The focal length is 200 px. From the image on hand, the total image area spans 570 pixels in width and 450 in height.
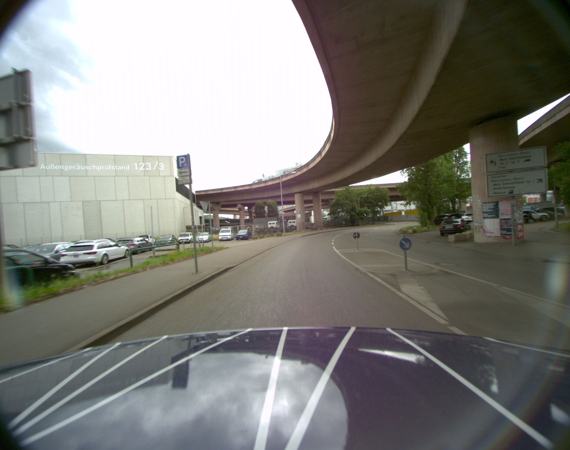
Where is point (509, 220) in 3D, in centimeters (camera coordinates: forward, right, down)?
(1095, 1224, -37)

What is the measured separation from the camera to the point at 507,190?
1009 cm

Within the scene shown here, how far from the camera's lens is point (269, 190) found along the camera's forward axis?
5297 centimetres

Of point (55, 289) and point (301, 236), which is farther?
point (301, 236)

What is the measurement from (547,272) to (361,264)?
5274 mm

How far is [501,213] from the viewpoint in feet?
36.4

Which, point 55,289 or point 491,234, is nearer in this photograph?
point 55,289

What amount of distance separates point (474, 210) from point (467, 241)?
2.46 meters

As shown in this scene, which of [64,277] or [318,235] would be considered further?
[318,235]

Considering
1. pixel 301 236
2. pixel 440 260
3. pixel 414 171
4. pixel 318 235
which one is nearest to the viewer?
pixel 440 260

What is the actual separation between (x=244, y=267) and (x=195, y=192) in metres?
58.3

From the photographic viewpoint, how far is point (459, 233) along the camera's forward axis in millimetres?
16636

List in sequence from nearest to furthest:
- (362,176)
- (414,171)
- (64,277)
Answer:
(64,277) < (362,176) < (414,171)

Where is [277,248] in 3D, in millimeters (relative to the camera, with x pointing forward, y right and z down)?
(14237, -599, 1486)

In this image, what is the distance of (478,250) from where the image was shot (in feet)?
34.4

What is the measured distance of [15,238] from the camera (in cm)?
3272

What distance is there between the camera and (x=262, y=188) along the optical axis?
172 ft

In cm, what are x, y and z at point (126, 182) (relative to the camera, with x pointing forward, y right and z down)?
(3661, -2912, -828)

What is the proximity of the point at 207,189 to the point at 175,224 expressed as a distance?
25.6 metres

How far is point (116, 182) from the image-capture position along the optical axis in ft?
119

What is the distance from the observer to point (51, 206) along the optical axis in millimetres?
33855

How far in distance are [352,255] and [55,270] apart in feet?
36.9

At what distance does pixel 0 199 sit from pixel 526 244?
6315 cm
